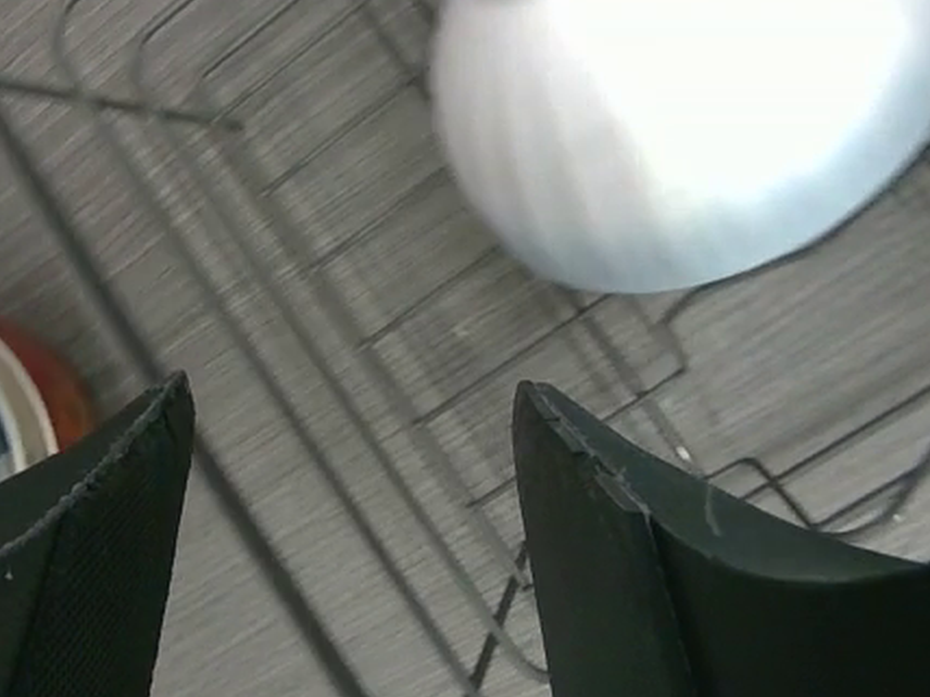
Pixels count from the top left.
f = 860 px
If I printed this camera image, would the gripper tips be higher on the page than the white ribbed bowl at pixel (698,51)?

no

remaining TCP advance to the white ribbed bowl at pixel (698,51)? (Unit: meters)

0.050

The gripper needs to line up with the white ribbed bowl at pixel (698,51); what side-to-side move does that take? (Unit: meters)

right by 0.062

